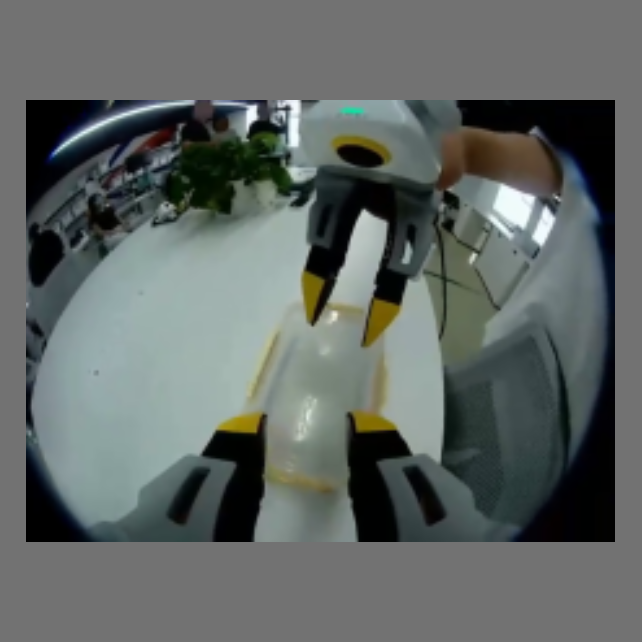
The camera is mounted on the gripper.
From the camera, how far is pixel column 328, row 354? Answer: roughly 254 millimetres
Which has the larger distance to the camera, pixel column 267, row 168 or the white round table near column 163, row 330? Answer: pixel column 267, row 168
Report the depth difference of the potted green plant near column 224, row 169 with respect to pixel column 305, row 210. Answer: roughly -217 millimetres
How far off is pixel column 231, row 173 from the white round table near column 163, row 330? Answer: roughly 410 millimetres
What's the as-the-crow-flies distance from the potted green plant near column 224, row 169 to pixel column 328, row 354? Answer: roughly 501 millimetres
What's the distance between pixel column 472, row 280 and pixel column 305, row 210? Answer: roughly 2349 millimetres
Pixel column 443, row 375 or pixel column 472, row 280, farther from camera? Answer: pixel column 472, row 280
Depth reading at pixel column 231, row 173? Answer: roughly 353 millimetres
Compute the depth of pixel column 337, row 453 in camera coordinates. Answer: roughly 178 millimetres
